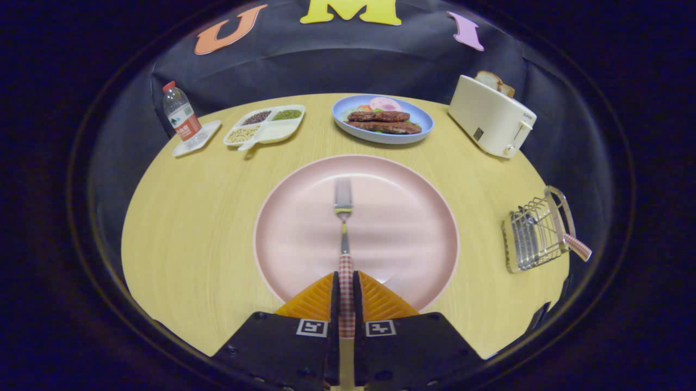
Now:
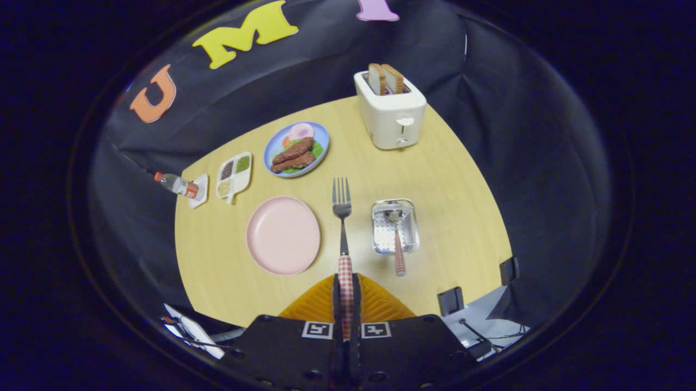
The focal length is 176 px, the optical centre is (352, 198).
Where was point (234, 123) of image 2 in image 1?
[283, 84]
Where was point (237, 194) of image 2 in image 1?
[262, 146]
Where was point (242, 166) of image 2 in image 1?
[285, 116]
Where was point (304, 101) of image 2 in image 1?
[374, 91]
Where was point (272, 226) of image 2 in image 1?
[328, 210]
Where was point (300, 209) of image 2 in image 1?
[402, 190]
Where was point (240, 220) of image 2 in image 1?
[246, 187]
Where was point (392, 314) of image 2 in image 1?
on the gripper
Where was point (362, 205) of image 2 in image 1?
[485, 205]
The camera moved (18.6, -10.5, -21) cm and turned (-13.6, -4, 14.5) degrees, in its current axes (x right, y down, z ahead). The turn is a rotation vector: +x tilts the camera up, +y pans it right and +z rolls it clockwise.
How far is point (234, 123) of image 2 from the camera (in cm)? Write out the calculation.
In image 1: (283, 84)
Lens distortion: too large to triangulate
Depth by eye ≈ 56.8 cm
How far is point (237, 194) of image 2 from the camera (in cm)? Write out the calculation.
In image 1: (262, 146)
Lens distortion: too large to triangulate
Depth by eye ≈ 45.6 cm
